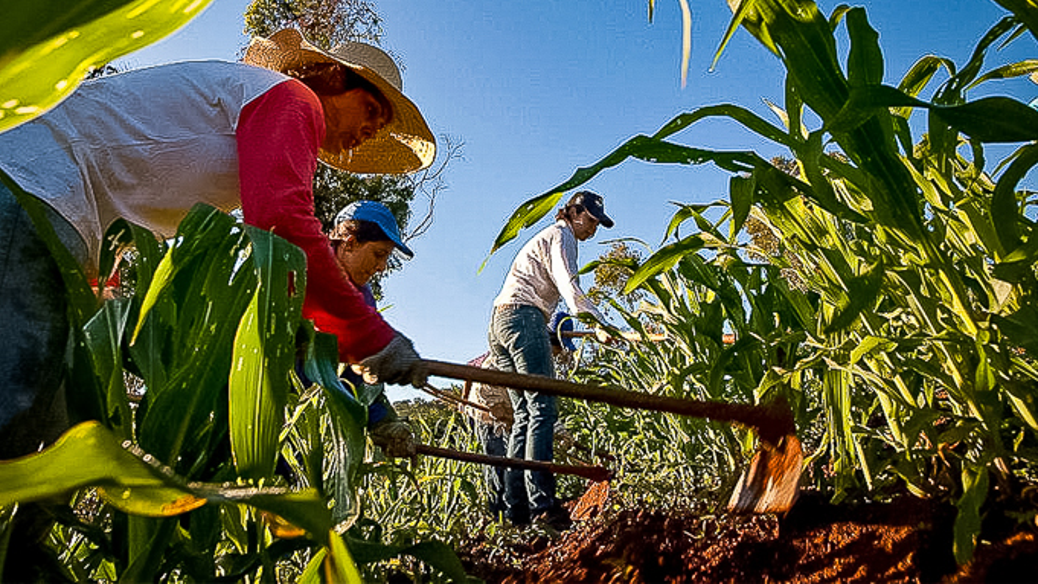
what depth is the work glove at column 394, row 365 at
About 1.97 m.
Estimate the true distance between the work glove at column 394, row 365 and the blue baseball cap at column 375, row 218.
About 1.11 m.
Estimate, in the real 3D scene, the distance from pixel column 265, row 253 to the person wearing blue cap at column 362, row 264.
About 1.67 m.
For this photo, is pixel column 529, row 272 or the person wearing blue cap at column 362, row 264 closer to the camera?
The person wearing blue cap at column 362, row 264.
Estimate the extra distance from the camera to pixel column 520, row 282 compared with pixel column 265, row 253.
About 2.51 m.
Straight-line distance, pixel column 339, row 307 to pixel column 529, row 272?
About 2.02 m.
More than 5 m between the camera and the blue baseball cap at column 375, row 218?
No.
How far away does pixel column 339, row 307 sit from the point where this was shot?
About 1.93 m.
